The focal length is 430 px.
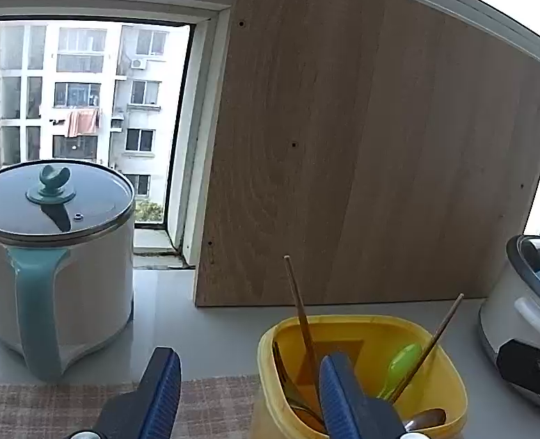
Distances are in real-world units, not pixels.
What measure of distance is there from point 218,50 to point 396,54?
0.21 m

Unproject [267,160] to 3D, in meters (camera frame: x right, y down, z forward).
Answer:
(-0.002, -0.065, 0.468)

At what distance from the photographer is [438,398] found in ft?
0.94

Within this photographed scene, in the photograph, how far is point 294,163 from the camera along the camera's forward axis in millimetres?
478

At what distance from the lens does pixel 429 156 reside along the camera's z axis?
53.4cm

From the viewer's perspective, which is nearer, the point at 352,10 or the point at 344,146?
the point at 352,10

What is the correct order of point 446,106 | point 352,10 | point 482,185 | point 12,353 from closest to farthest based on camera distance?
point 12,353 → point 352,10 → point 446,106 → point 482,185

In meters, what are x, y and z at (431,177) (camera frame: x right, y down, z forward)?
(0.217, -0.059, 0.546)

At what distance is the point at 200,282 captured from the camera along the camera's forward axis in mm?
494

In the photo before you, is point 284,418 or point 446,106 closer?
point 284,418

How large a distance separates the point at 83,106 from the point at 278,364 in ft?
1.30

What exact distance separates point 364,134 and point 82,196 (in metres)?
0.32

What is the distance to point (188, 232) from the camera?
22.08 inches

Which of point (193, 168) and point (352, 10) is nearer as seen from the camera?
point (352, 10)

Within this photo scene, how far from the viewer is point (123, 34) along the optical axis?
0.46 meters

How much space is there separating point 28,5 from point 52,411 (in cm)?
41.4

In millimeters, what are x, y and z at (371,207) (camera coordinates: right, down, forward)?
(128, -16, 532)

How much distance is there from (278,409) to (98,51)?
1.464ft

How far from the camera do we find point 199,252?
0.48 metres

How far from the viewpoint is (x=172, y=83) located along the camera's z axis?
515mm

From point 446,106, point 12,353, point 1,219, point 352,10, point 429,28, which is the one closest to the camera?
point 1,219

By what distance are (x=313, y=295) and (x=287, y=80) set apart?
0.27 m

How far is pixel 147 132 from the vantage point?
0.54 m
